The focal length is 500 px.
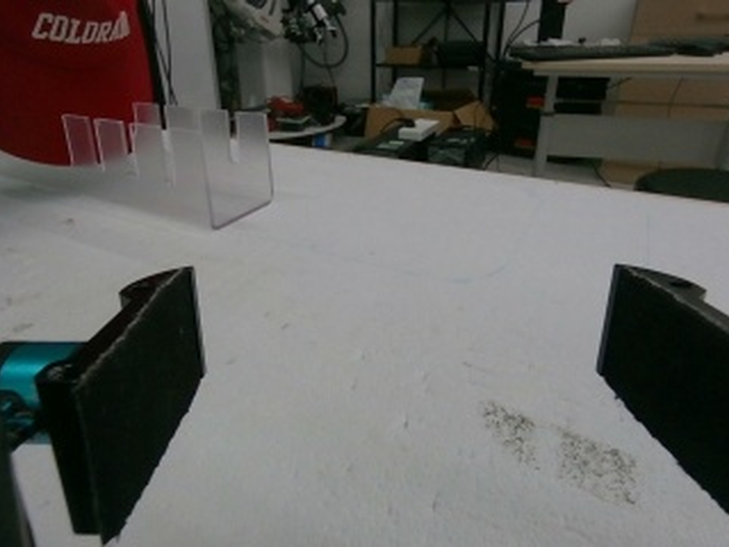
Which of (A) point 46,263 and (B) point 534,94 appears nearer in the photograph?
(A) point 46,263

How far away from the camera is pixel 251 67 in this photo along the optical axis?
3.146 meters

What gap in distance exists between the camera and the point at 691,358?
0.079m

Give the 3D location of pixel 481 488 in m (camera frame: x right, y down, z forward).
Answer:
(0.036, 0.067, 0.155)

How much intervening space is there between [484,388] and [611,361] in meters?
0.099

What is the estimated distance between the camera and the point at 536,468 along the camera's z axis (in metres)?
0.162

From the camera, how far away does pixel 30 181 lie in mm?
428

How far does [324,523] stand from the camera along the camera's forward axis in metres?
0.144

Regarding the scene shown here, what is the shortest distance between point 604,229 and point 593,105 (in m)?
2.523

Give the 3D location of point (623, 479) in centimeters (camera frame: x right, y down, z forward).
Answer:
(8.1, 6.5, 15.8)

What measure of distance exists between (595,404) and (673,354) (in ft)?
0.380

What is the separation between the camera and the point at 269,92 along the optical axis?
3241 mm

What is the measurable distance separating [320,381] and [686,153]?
1.868 m

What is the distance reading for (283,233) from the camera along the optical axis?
0.330m

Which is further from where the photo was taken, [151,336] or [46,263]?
[46,263]

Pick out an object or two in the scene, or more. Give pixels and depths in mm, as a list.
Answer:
- rack (197,165): 314 mm

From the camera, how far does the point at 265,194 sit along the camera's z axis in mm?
381

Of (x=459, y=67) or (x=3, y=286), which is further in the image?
(x=459, y=67)
